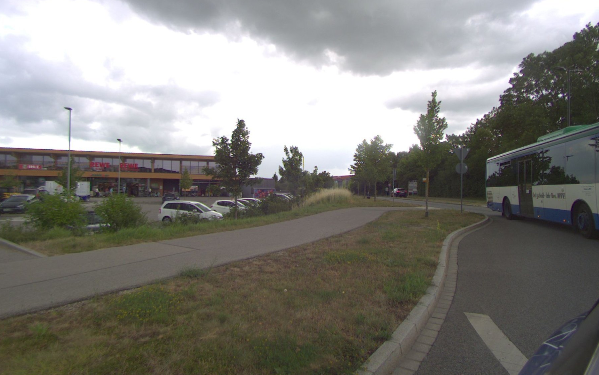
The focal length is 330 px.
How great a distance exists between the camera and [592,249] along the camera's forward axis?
7554 millimetres

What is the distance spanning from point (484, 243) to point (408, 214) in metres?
7.30

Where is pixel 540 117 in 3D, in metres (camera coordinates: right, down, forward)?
(21.81, -6.10, 30.60)

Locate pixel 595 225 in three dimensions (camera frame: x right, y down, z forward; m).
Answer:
(7.80, 0.96, 9.05)

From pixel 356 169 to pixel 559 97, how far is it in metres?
21.8

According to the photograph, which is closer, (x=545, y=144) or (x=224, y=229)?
(x=224, y=229)

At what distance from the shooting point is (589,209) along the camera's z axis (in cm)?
934

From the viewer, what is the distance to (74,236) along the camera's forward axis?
8.49 metres

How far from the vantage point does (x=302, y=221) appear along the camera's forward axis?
40.5ft

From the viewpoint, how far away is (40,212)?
11.5 m

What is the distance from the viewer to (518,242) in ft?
28.0

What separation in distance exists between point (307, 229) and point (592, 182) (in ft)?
25.1

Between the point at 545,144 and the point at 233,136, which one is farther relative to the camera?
the point at 233,136

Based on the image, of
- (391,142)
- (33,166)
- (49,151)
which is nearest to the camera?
(391,142)

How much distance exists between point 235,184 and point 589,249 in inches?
583

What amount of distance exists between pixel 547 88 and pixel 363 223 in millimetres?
34749

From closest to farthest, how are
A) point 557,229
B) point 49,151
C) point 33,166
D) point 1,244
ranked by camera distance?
point 1,244
point 557,229
point 33,166
point 49,151

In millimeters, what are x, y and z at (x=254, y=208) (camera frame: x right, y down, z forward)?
(-2854, 1283, 20709)

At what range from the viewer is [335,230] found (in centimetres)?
978

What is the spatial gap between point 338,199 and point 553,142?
15.4 meters

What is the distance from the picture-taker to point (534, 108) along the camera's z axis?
3197cm

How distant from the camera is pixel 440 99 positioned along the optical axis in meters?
14.3

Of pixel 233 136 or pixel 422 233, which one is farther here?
pixel 233 136
